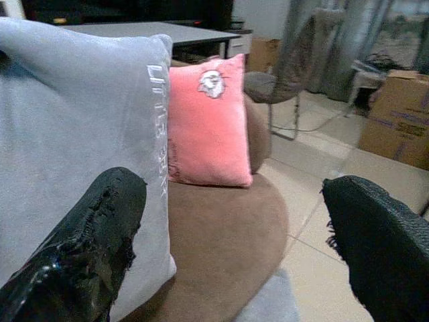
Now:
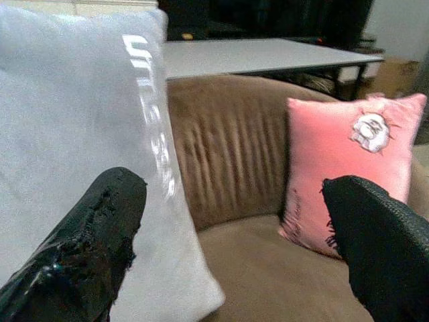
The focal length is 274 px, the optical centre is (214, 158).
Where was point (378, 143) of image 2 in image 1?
[218, 91]
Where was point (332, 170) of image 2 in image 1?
[191, 117]
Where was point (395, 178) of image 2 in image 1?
[235, 115]
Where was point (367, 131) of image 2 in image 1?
[210, 83]
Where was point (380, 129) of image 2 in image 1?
[218, 80]
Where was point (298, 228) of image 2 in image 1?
[178, 169]
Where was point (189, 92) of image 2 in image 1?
hidden
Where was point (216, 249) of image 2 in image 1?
hidden
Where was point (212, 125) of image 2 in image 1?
hidden
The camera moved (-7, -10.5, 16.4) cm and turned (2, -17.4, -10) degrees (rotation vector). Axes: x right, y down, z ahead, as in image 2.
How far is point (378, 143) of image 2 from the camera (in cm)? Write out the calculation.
In image 1: (218, 91)
Lens distortion: small
Without the rotation = (218, 91) rotated by (-2, 17.4, 10) degrees = (315, 107)
Parallax in x = 315 - 378 = -63 px
Pixels from centre = 315 - 214 = 101 px
Depth = (focal length × move right - pixels from centre × move ahead) / parallax = (274 × (-7) - 101 × 16.4) / (-63) = (-1918 - 1656.4) / (-63) = -3574.4 / (-63) = 56.7 cm
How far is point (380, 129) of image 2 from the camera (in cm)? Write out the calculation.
In image 1: (218, 80)
Lens distortion: small
Without the rotation = (218, 80) rotated by (-2, 17.4, 10) degrees = (317, 95)
Parallax in x = 317 - 380 = -63 px
Pixels from centre = 317 - 214 = 103 px
Depth = (focal length × move right - pixels from centre × move ahead) / parallax = (274 × (-7) - 103 × 16.4) / (-63) = (-1918 - 1689.2) / (-63) = -3607.2 / (-63) = 57.3 cm
